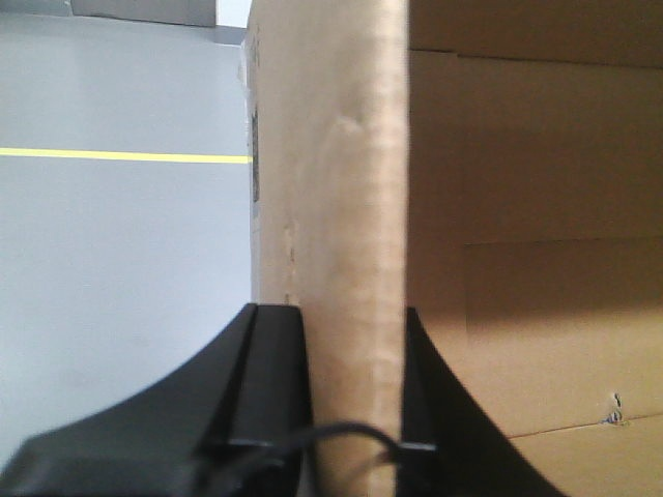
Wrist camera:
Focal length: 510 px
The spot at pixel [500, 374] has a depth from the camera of 33 cm.
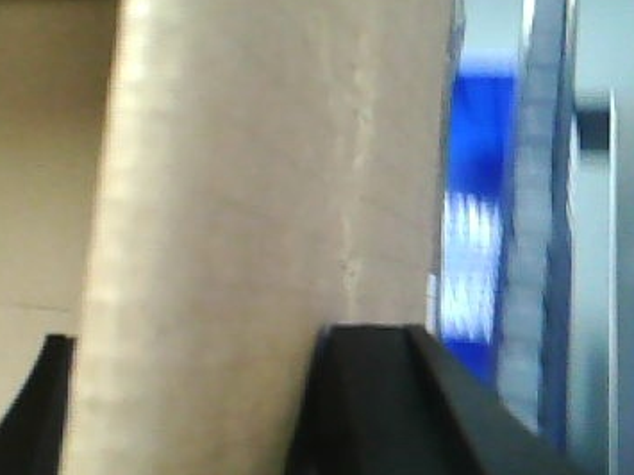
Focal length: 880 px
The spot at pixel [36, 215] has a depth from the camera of 34 cm.
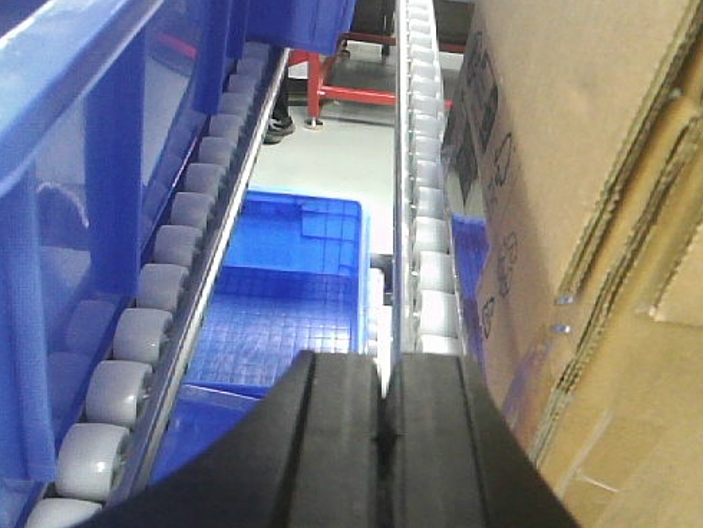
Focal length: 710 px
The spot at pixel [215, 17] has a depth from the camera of 48 cm.
